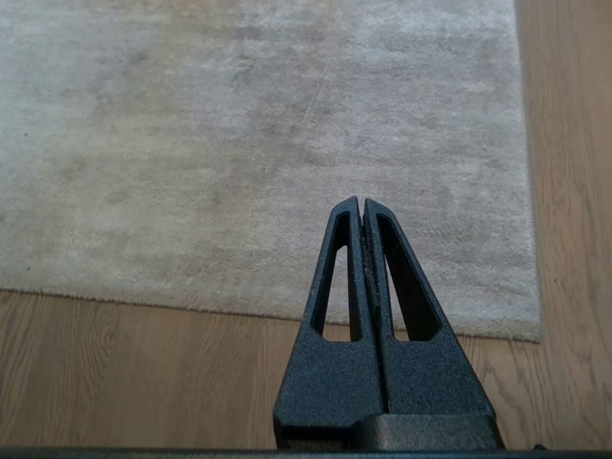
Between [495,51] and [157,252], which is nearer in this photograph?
[157,252]

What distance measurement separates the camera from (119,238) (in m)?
0.80

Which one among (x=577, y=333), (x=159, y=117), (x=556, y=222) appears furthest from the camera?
(x=159, y=117)

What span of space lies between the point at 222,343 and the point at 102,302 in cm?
23.9

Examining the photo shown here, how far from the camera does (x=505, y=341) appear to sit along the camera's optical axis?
69.7cm

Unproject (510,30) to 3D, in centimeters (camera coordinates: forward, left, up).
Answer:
(95.3, -48.2, 47.0)

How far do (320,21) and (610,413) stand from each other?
97.8 centimetres

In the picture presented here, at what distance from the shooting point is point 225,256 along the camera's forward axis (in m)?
0.78

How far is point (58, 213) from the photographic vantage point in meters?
0.82

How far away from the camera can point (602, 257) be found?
0.74m

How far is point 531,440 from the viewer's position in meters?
0.61

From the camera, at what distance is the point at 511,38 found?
943 millimetres

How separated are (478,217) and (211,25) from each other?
745mm

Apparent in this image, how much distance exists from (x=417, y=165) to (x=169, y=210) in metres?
0.50

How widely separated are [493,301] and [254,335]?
426 millimetres

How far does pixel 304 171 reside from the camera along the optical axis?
0.83 m

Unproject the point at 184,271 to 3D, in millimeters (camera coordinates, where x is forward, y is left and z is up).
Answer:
(772, 224, -78)

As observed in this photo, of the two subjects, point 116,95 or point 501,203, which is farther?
point 116,95

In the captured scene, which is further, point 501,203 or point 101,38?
point 101,38

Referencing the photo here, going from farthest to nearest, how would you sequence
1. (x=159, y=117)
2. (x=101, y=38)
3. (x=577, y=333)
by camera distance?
(x=101, y=38)
(x=159, y=117)
(x=577, y=333)

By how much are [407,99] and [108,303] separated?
0.72 metres

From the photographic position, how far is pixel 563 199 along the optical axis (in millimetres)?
787

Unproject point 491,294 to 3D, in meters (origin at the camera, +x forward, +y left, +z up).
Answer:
(0.722, -0.332, -0.118)
